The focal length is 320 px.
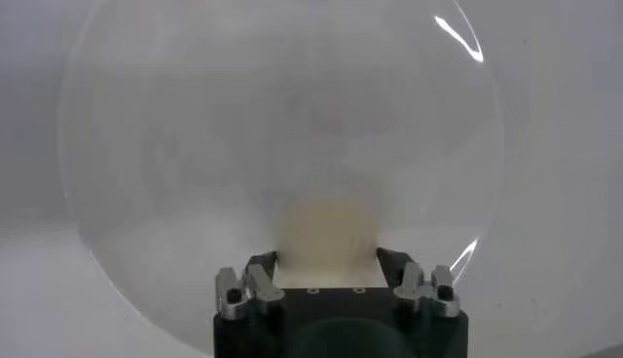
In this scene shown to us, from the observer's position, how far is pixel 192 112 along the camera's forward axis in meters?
0.22

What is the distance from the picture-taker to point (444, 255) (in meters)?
0.27

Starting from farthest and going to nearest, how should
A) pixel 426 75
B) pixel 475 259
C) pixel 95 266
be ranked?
pixel 475 259
pixel 426 75
pixel 95 266

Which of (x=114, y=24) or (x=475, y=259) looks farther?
(x=475, y=259)

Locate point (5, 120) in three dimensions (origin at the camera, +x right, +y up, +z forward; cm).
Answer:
(-19.1, 4.0, 19.6)

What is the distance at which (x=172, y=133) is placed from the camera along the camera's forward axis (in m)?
0.21

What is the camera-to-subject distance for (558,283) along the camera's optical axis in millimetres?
321

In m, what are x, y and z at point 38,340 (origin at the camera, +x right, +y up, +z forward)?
(-0.180, -0.102, 0.208)

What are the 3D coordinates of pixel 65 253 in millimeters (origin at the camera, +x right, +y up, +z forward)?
(-163, -45, 209)

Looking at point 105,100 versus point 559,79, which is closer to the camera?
point 105,100

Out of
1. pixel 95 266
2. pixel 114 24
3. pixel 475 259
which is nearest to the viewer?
pixel 114 24

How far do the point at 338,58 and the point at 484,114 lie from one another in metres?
0.13

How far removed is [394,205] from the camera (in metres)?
0.26

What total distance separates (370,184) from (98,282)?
0.21 metres

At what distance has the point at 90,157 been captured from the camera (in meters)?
0.19

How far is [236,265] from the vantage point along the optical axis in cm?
24.1

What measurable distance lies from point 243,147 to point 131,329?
148 mm

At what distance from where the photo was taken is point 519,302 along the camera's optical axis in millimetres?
309

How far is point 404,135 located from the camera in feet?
0.86

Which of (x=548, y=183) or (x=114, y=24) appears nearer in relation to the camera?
(x=114, y=24)

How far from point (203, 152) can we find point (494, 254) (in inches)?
10.63

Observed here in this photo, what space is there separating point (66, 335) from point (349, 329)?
0.656 ft

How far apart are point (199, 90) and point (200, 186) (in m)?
0.07
